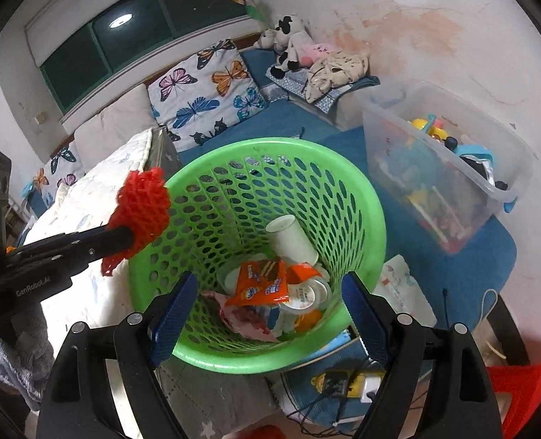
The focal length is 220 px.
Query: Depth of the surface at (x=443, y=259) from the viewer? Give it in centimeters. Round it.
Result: 38 centimeters.
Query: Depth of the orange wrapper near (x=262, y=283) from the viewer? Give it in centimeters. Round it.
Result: 28 centimeters.
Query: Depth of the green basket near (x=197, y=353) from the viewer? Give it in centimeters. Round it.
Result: 14 centimeters.
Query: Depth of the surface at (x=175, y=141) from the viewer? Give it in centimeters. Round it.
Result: 103 centimeters.
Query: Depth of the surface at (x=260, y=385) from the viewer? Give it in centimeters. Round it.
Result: 32 centimeters.
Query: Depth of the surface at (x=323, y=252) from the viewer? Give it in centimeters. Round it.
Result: 36 centimeters.
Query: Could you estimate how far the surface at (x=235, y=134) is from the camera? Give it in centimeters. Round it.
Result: 101 centimeters.
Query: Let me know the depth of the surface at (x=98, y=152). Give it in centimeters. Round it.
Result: 93 centimeters.
